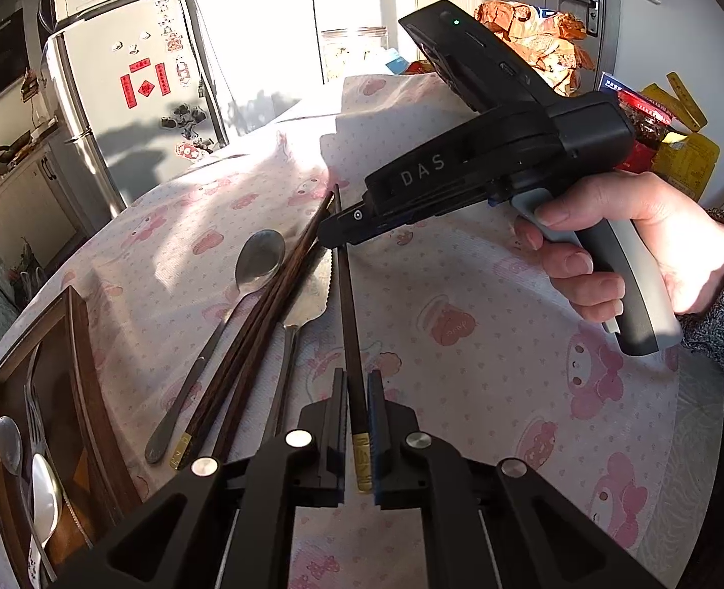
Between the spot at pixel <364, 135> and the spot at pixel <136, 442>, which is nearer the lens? spot at pixel <136, 442>
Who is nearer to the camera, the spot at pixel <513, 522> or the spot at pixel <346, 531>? spot at pixel <513, 522>
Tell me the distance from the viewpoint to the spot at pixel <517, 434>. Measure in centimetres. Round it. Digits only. 13
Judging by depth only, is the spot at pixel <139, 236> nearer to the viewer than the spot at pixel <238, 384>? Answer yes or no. no
